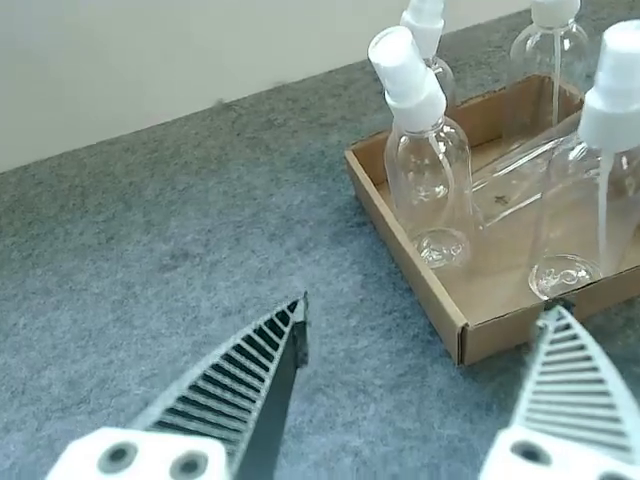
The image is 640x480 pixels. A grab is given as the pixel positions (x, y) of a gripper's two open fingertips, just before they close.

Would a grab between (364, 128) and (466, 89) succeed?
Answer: Yes

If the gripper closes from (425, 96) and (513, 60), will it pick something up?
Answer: No

